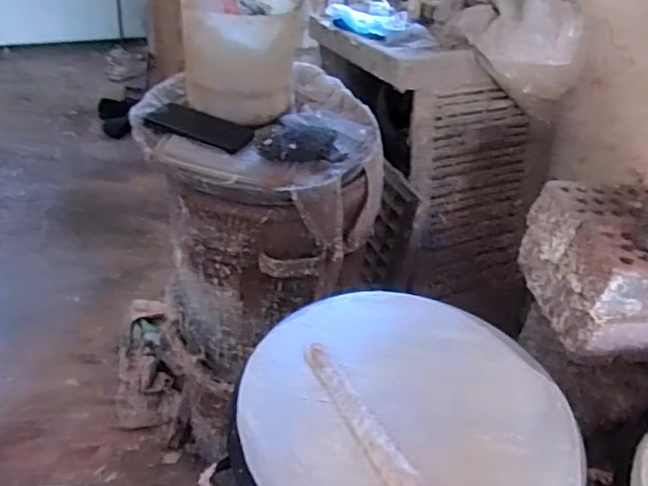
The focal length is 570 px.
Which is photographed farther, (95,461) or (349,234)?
(95,461)

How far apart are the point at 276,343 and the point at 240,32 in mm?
483

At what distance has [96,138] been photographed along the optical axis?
262.6cm

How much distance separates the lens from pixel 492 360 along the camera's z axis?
67.4 centimetres

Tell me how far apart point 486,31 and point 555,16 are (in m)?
0.126

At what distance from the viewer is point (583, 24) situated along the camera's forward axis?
1082 mm

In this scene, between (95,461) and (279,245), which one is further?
(95,461)

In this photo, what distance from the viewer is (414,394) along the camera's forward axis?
2.043 ft

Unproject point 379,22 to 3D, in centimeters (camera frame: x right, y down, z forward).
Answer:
(13.1, -51.8, 135.2)

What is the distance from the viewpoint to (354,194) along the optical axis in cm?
90.1

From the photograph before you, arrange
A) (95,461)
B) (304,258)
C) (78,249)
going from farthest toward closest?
(78,249) → (95,461) → (304,258)

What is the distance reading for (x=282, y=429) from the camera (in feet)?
1.915

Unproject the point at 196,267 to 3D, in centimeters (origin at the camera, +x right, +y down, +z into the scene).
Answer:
(-21.2, 4.1, 94.4)

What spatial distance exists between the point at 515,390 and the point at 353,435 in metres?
0.200

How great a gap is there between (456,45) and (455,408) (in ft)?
2.763

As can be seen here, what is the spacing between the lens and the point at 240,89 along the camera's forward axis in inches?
35.88

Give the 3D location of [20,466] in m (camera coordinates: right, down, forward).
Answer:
(-0.764, 0.563, 1.423)

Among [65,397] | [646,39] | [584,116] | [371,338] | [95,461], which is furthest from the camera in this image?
[65,397]

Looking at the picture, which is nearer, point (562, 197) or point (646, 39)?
point (562, 197)

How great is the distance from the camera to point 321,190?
0.832 meters

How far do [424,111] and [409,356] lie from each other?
2.149 ft

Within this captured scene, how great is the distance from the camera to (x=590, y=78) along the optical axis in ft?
4.066

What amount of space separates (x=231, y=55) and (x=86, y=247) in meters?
1.305
